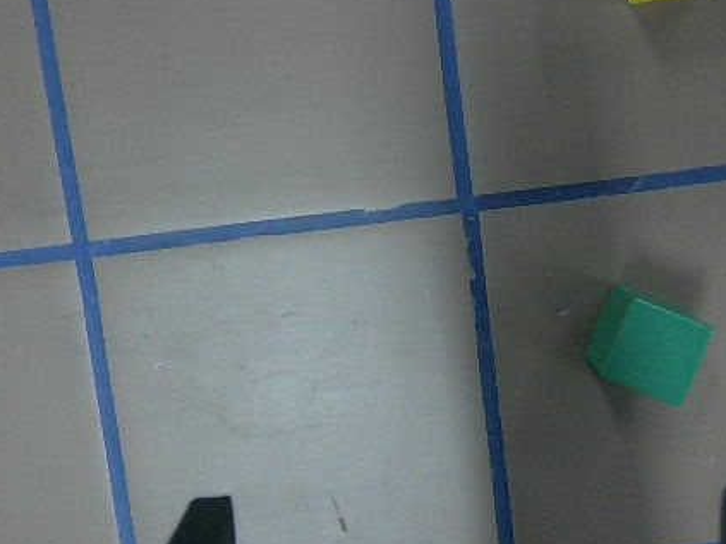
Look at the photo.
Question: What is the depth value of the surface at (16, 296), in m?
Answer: About 0.512 m from the camera.

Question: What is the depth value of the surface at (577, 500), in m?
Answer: About 0.509 m from the camera.

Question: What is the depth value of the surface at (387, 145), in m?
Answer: About 0.479 m from the camera.

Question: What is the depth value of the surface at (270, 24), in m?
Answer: About 0.472 m from the camera.

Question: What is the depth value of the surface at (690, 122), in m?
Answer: About 0.464 m from the camera.

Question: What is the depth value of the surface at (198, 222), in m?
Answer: About 0.496 m from the camera.

